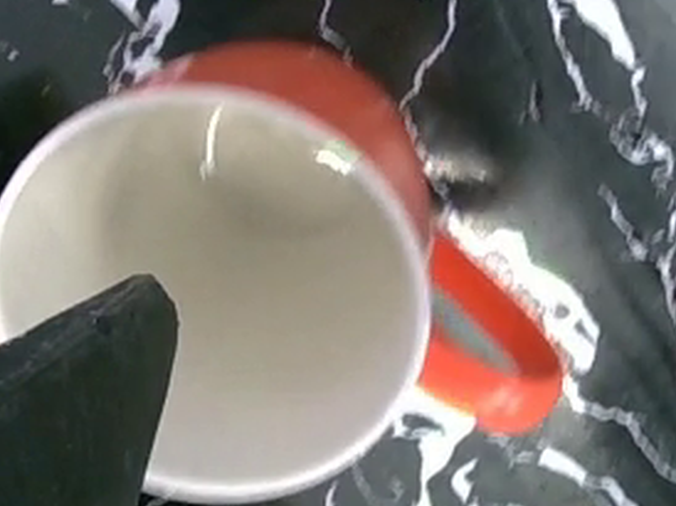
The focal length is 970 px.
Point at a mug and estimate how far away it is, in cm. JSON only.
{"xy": [252, 178], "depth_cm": 27.5}
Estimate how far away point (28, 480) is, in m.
0.097
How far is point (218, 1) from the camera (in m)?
0.261
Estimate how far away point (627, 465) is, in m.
0.305
